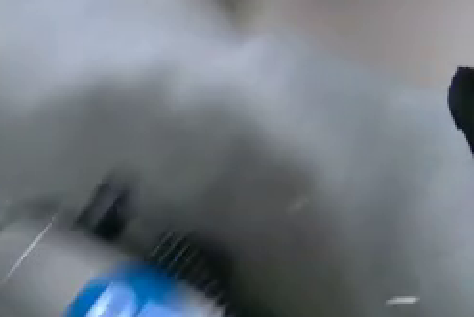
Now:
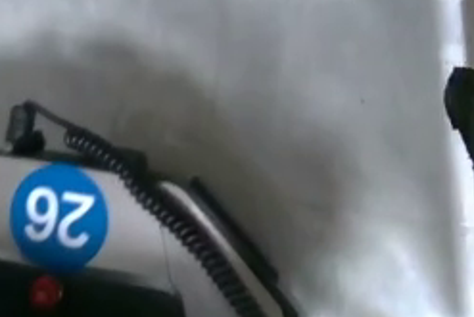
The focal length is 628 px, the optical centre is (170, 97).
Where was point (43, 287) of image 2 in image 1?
out of view
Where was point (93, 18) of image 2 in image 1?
[219, 73]
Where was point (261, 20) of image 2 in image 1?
[420, 137]
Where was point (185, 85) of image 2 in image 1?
[304, 184]
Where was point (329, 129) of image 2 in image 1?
[465, 293]
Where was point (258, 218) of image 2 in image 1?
out of view
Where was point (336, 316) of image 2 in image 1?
out of view
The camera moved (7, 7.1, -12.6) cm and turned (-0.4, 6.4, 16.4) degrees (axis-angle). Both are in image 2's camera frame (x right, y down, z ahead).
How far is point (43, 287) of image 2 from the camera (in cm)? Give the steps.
Match in image 1: out of view, so can't triangulate
Estimated depth ≈ 58.9 cm
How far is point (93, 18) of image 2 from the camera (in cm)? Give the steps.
Match in image 1: (219, 73)
Lens distortion: small
Corrected for the turn = (219, 73) rotated by (0.4, -6.4, -16.4) degrees = (140, 66)
Parallax in y = 66 − 18 = 48 px
Pixels from centre = 66 − 97 = -31 px
Depth = (focal length × move down − pixels from centre × move ahead) ÷ parallax = (628 × 7.1 − (-31) × (-12.6)) ÷ 48 = (4458.8 − 390.6) ÷ 48 = 4068.2 ÷ 48 = 84.8 cm
